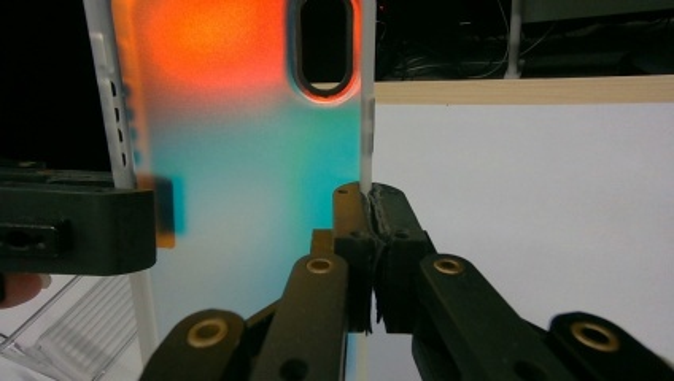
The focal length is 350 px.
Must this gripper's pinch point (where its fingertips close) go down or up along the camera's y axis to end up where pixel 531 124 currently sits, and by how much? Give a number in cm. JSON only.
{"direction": "up", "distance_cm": 7.0}

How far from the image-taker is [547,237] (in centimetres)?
24.1

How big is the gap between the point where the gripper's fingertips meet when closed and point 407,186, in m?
0.21

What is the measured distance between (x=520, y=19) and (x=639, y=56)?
2.607ft

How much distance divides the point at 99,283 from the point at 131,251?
29.7 cm

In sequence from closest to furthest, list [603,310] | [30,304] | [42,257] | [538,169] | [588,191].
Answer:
[42,257] → [603,310] → [588,191] → [538,169] → [30,304]

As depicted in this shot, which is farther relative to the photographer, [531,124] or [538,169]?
[531,124]

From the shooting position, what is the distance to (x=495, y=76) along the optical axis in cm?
166.7

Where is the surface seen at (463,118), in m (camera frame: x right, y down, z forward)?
(0.137, -0.077, 0.372)

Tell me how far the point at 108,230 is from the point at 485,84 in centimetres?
46.3

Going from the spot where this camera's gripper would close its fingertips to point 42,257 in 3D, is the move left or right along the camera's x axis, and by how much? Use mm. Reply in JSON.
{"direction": "left", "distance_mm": 85}

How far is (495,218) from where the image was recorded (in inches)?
10.43

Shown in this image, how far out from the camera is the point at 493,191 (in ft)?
0.93

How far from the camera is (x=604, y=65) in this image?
4.963 ft

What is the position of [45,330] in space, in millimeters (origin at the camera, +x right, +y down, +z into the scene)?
(-255, 124, 300)

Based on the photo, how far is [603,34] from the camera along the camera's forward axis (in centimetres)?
170.4

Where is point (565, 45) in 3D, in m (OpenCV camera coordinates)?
(1.155, -0.731, 1.730)

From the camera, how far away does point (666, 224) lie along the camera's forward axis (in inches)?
8.84

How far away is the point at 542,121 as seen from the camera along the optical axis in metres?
0.33

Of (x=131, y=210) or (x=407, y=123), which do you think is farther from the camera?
(x=407, y=123)

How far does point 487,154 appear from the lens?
1.049 feet

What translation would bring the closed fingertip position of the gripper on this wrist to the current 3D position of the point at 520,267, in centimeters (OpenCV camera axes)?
(11.4, 4.6, 11.8)

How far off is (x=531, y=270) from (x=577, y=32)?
2112 millimetres

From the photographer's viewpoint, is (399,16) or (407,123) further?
(399,16)

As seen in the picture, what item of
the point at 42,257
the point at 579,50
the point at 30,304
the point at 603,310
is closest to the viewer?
the point at 42,257

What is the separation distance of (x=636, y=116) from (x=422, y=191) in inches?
7.86

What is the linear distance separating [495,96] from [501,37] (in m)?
1.58
